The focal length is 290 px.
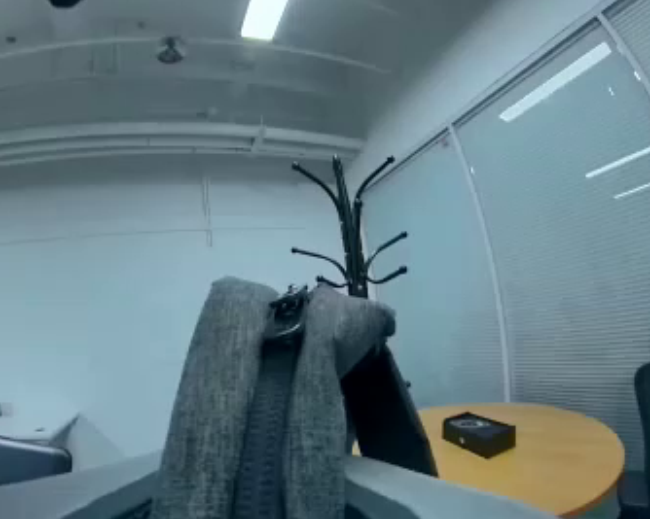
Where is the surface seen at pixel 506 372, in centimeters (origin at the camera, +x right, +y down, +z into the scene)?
(105.6, 59.1, 155.5)

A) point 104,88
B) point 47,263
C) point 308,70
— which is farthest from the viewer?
point 308,70

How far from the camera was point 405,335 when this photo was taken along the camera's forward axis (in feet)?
7.485

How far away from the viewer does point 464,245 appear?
1.873 metres

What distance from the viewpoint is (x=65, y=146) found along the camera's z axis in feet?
4.936

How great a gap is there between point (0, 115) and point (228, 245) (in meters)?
2.326

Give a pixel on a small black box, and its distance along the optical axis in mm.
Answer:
[477, 434], 877 mm

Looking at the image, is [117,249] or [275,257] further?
[275,257]

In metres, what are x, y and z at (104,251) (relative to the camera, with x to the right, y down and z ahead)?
(-1.641, -0.106, 1.826)

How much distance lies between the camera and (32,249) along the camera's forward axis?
1533 millimetres

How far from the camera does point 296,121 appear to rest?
2.718 m

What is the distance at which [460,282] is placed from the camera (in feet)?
6.202

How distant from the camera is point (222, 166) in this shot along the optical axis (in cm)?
251.2

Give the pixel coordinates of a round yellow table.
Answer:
[526, 453]

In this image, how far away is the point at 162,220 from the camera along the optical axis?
83.45 inches

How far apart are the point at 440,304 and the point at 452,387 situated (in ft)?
1.844

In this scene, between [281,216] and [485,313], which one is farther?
[281,216]

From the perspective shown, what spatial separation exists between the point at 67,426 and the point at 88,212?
5.398 ft

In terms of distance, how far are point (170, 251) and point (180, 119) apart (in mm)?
1125
